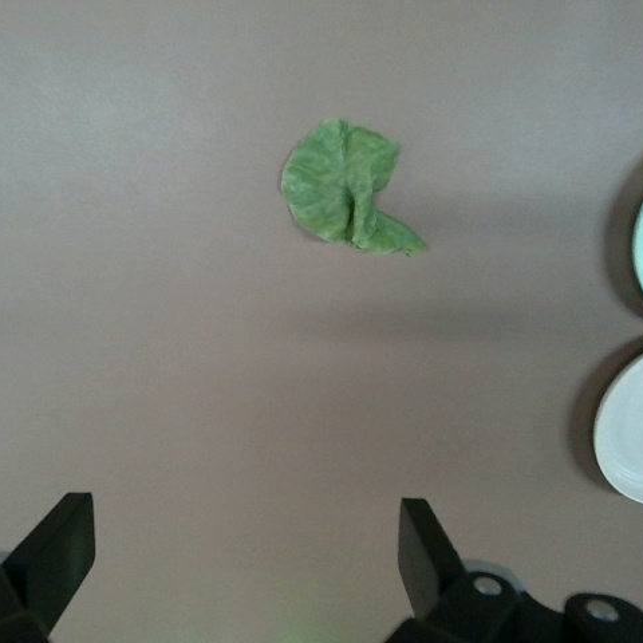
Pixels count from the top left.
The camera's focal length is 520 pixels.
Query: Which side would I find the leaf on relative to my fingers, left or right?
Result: Right
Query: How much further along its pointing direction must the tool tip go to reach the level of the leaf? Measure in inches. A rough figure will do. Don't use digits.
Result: Thirteen inches
